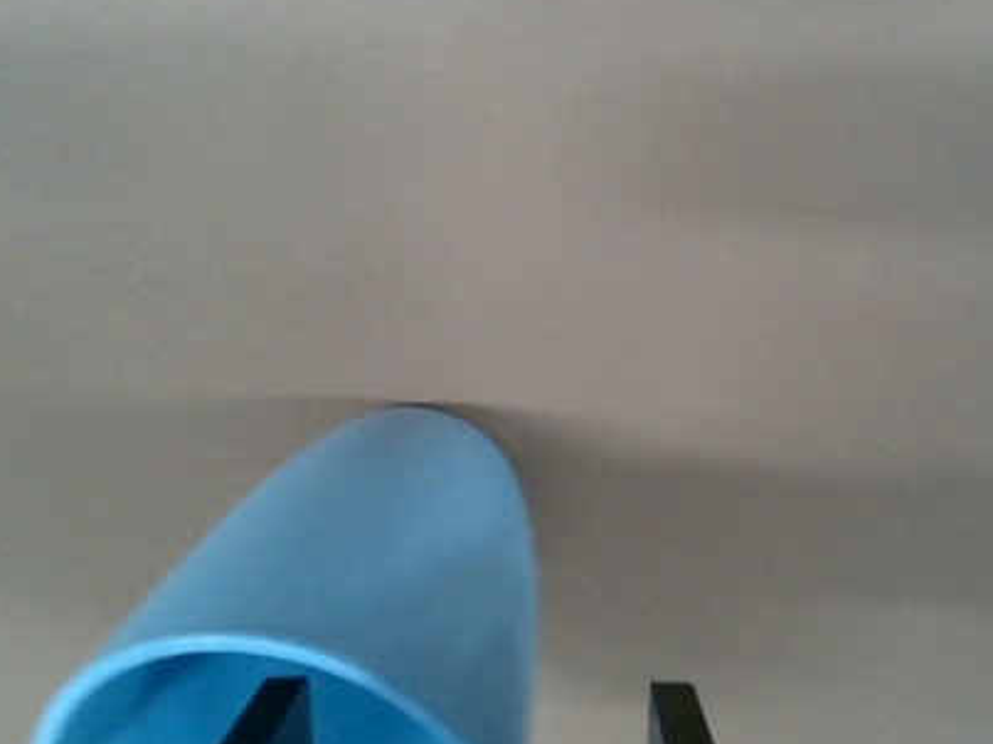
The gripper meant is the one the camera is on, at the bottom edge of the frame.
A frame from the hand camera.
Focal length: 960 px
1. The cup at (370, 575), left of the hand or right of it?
left
